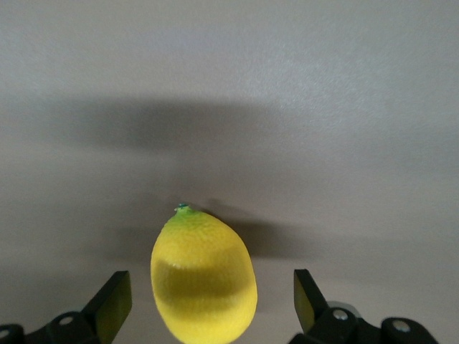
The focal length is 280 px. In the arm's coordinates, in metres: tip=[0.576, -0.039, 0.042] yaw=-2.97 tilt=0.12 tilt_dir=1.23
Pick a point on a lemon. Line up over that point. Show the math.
Lemon: at (204, 280)
Where the gripper would land: (213, 274)
Gap right in the image ≈ -0.004 m
Gap up in the image ≈ 0.003 m
Image right, in the arm's axes = (cos(yaw), sin(yaw)) = (cos(-2.97), sin(-2.97)) = (-0.985, -0.171)
Image up, in the arm's axes = (-sin(yaw), cos(yaw)) = (0.171, -0.985)
Move = gap right · image right + gap up · image up = -0.004 · (-0.985, -0.171) + 0.003 · (0.171, -0.985) = (0.004, -0.002) m
Target = tip + move = (0.576, -0.039) + (0.004, -0.002) = (0.580, -0.041) m
Length of the move = √(0.004² + (-0.002)²) = 0.004 m
Already lined up (within 0.02 m)? 0.004 < 0.02, so yes
